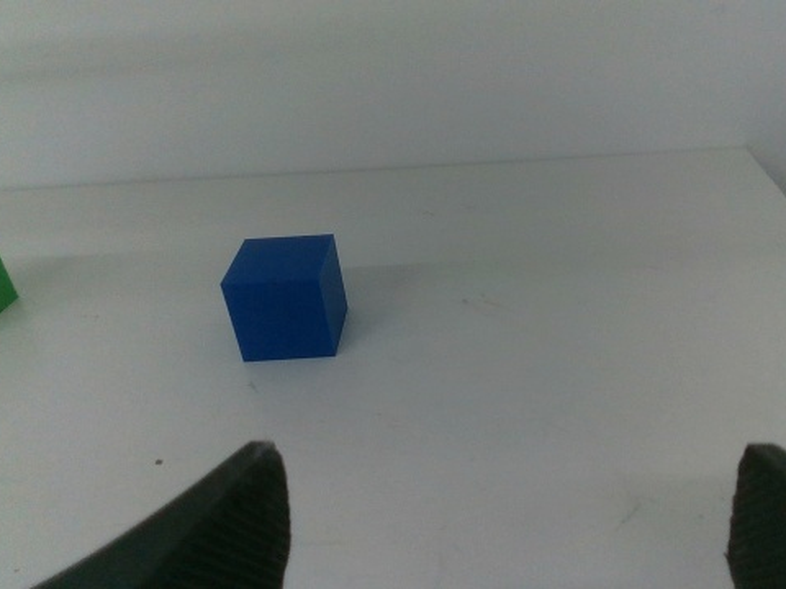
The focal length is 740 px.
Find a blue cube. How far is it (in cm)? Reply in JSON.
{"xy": [285, 295], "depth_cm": 38.7}
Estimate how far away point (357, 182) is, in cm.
61.8
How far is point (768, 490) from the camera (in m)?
0.105
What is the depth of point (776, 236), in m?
0.504
